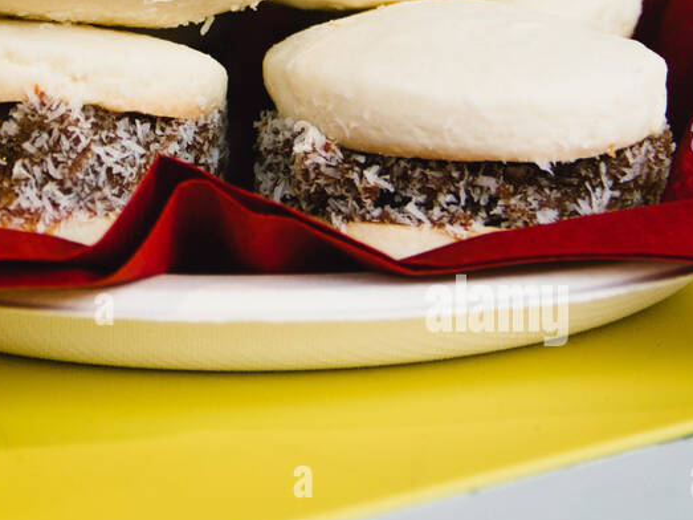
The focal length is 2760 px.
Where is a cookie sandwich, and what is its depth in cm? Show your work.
Location: (460, 122)
Edge pixels: (260, 126), (663, 118)
Size in pixels = √((663 - 260)² + (126 - 118)²) = 403 px
Actual size ≈ 7.9 cm
Depth = focal length · actual size / size in pixels = 2760 · 7.9 / 403 = 54.1 cm
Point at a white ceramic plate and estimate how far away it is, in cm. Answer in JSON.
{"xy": [285, 317], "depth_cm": 49.7}
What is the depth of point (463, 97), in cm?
52.7
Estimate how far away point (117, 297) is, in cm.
49.9
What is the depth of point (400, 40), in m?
0.547
